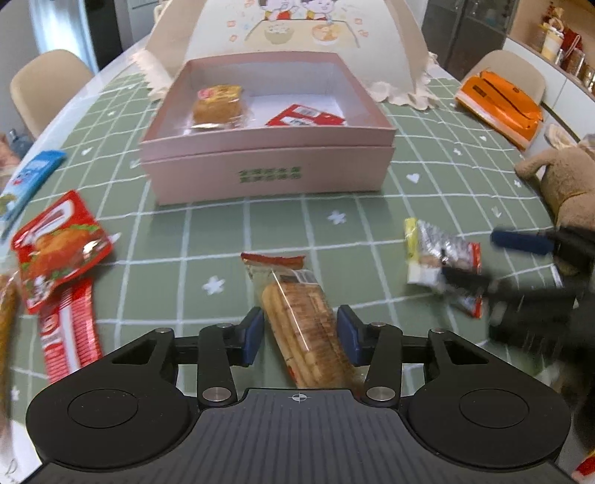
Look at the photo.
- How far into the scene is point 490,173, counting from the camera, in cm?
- 29.0 cm
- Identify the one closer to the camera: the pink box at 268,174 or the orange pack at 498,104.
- The pink box
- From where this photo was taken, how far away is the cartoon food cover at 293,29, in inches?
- 12.5 in
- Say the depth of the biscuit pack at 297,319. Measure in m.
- 0.134 m
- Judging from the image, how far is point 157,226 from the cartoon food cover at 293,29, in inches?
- 13.2 in
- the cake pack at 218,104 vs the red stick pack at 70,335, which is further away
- The cake pack
